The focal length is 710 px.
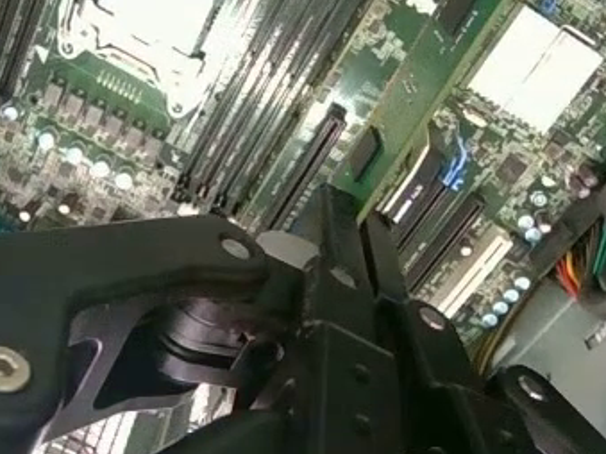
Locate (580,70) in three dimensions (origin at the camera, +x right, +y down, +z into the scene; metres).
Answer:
(0.122, -0.069, 0.316)

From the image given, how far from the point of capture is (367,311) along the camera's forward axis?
11.9cm

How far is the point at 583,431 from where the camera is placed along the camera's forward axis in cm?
11.3

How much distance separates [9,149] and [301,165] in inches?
5.76

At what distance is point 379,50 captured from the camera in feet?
1.066

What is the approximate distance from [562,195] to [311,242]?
24.6cm

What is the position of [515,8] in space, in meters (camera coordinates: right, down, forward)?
(0.091, -0.094, 0.310)

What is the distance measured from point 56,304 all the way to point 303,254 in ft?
0.203

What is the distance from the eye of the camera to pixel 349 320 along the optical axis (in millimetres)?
111

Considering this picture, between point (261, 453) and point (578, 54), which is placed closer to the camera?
point (261, 453)

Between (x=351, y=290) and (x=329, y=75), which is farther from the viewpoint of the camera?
(x=329, y=75)

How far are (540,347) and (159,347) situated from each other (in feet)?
0.941

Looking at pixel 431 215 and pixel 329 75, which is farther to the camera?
pixel 431 215

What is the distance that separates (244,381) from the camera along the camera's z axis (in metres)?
0.111

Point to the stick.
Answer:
[433,68]

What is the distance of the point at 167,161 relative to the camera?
13.98 inches

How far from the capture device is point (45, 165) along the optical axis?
14.09 inches

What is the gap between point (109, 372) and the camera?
0.330 ft
